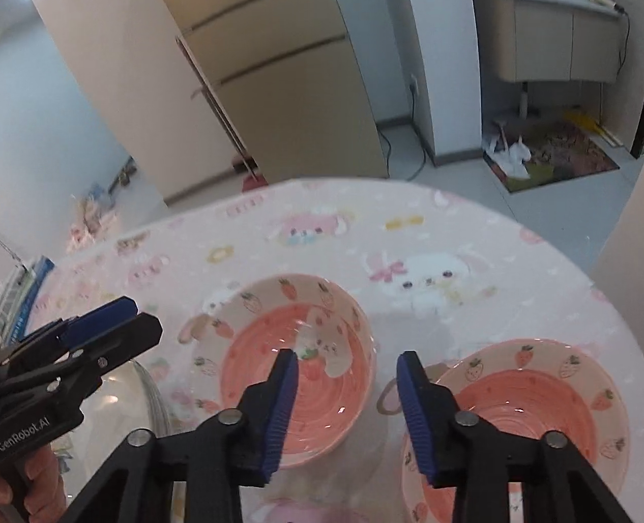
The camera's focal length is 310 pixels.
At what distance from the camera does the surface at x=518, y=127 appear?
136.9 cm from the camera.

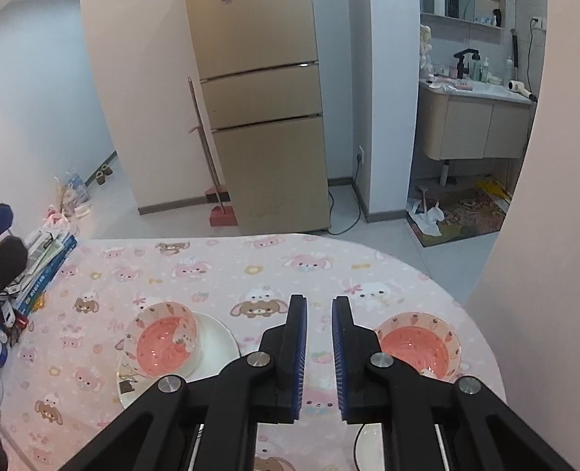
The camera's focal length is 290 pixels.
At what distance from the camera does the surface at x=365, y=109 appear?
137.6 cm from the camera.

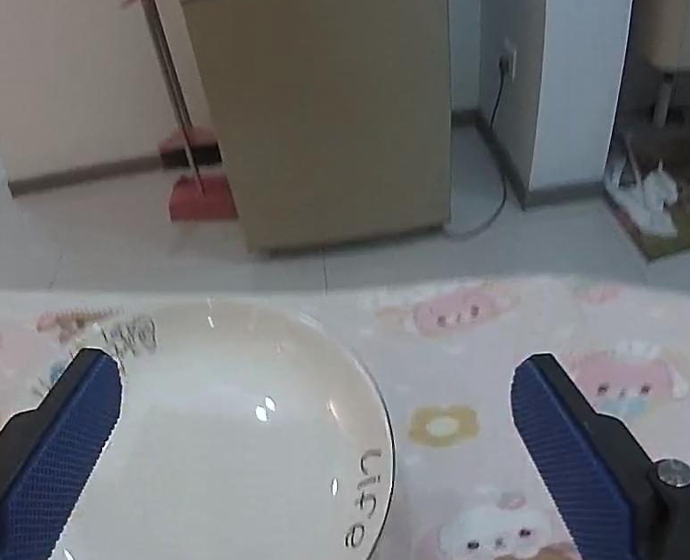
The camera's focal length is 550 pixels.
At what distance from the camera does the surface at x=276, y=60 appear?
100.6 cm from the camera.

